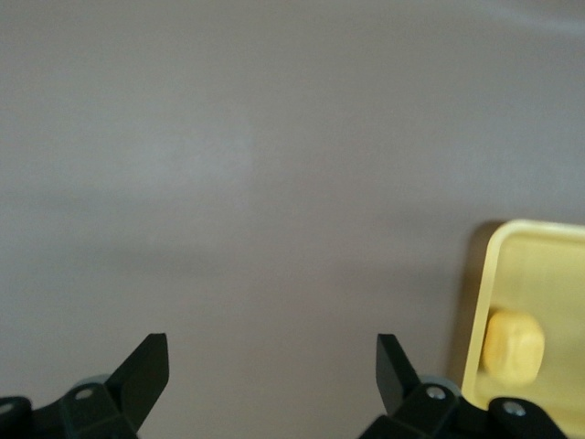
How long is the potato at 514,343? A rough figure will do. Tell me briefly. Lengthwise, the potato at 514,343 comes in at around 0.09 metres.
